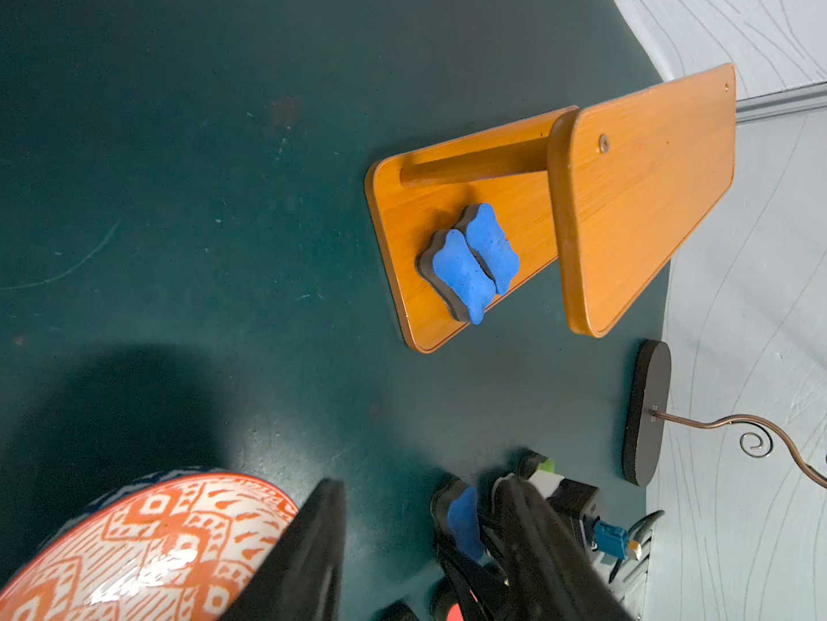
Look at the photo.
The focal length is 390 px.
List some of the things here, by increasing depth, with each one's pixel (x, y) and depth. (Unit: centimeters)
wooden shelf: [612, 189]; 17.1 cm
blue eraser: [448, 263]; 26.6 cm
blue eraser: [489, 243]; 28.7 cm

